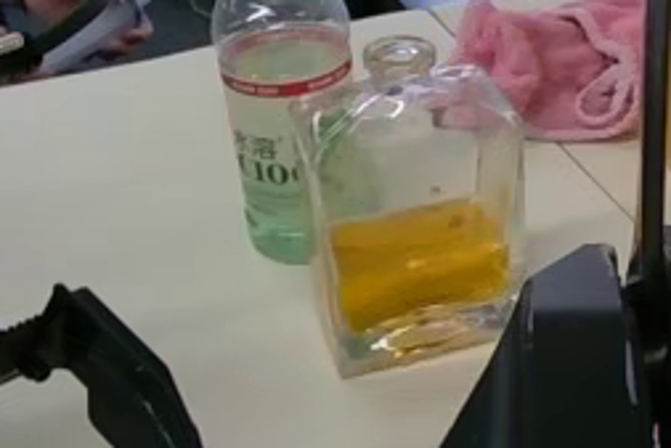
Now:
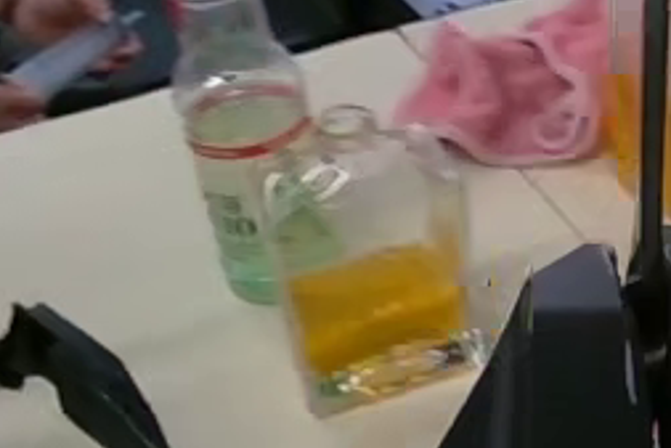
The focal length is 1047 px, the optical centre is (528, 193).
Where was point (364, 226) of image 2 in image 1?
[410, 174]
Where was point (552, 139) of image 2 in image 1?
[594, 114]
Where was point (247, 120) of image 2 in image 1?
[289, 60]
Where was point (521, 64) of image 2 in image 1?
[561, 40]
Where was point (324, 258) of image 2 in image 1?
[363, 208]
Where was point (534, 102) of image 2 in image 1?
[574, 78]
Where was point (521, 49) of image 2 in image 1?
[561, 24]
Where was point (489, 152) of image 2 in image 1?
[528, 124]
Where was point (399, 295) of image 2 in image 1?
[443, 247]
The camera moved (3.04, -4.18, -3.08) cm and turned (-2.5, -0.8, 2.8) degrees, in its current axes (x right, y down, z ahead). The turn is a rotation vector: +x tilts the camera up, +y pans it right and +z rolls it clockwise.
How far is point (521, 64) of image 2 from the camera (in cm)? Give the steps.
Match in image 1: (561, 40)
Lens distortion: small
Corrected for the turn = (561, 40) rotated by (2.5, 0.8, -2.8) degrees = (567, -9)
Shift in y = -9 - 64 = -73 px
Pixels from centre = -9 - 193 = -202 px
Depth = (focal length × move down - pixels from centre × move ahead) / shift = (1047 × (-4.18) - (-202) × (-3.08)) / (-73) = (-4376.46 - 622.16) / (-73) = -4998.62 / (-73) = 68.5 cm
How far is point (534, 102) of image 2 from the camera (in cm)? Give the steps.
Match in image 1: (574, 78)
Lens distortion: small
Corrected for the turn = (574, 78) rotated by (2.5, 0.8, -2.8) degrees = (582, 29)
Shift in y = 29 - 102 = -73 px
Pixels from centre = 29 - 193 = -164 px
Depth = (focal length × move down - pixels from centre × move ahead) / shift = (1047 × (-4.18) - (-164) × (-3.08)) / (-73) = (-4376.46 - 505.12) / (-73) = -4881.58 / (-73) = 66.9 cm
